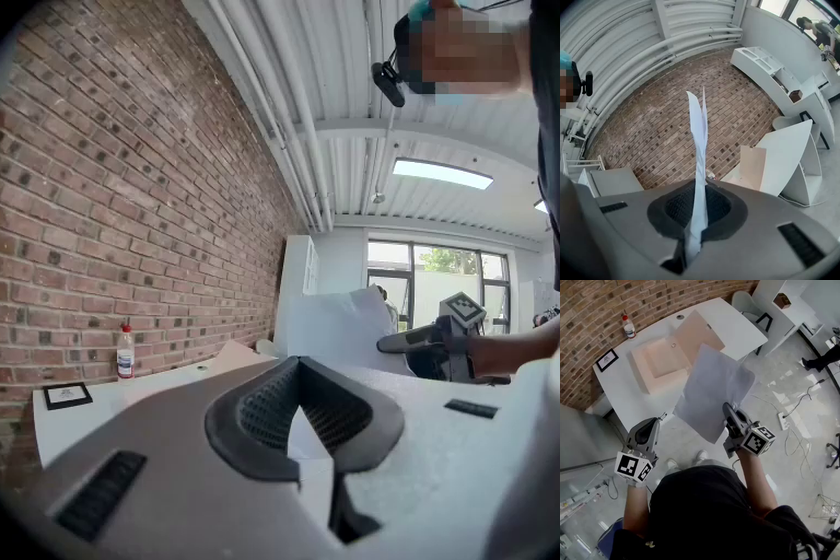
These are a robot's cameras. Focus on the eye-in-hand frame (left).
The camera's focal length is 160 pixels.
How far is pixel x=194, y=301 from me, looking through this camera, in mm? Approx. 835 millimeters.
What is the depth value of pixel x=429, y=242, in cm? Approx. 267.6 centimeters.
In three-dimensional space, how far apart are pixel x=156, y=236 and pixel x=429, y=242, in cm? Approx. 425.9 centimeters.
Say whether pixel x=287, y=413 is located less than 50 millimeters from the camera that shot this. No.
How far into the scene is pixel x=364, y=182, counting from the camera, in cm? Approx. 201.0 centimeters.
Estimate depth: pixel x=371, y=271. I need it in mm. Approx. 2970 millimeters.
